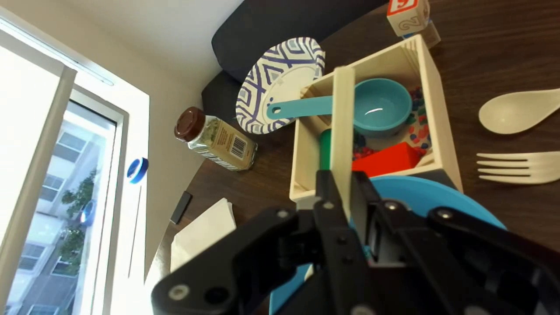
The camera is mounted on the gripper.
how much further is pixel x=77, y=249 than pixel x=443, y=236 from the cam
90.8cm
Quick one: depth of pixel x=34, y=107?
100.7cm
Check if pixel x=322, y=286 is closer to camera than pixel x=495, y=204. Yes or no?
yes
